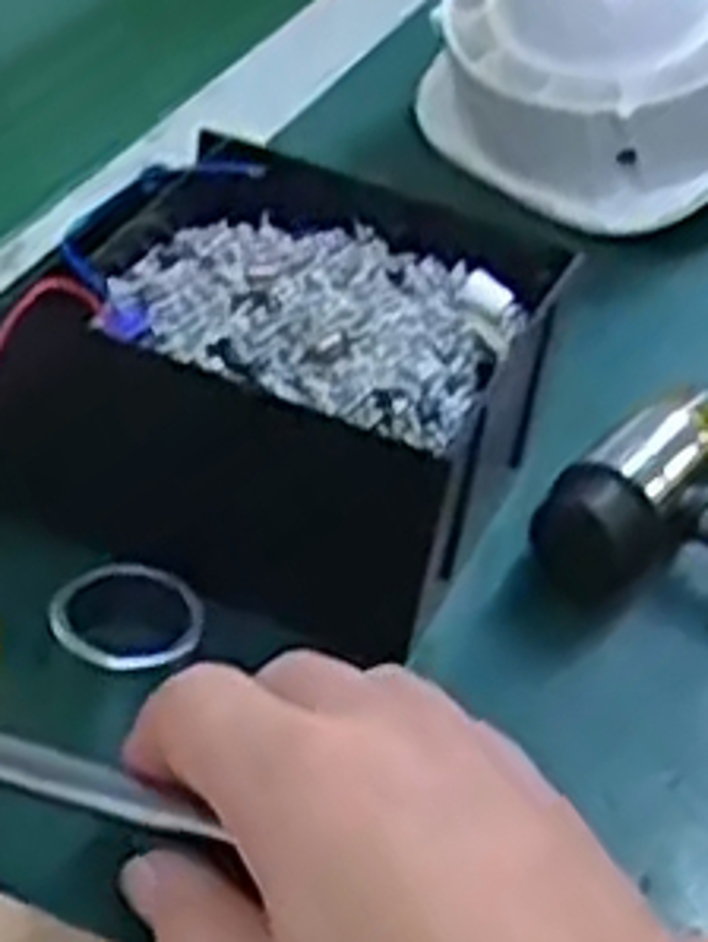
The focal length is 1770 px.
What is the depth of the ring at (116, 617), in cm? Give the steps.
Edge pixels: (47, 617), (205, 617)
True size ~ 4.0 cm
Size in pixels = 205 - 47 = 158 px
Depth = focal length * true size / size in pixels = 1770 * 4.0 / 158 = 44.8 cm
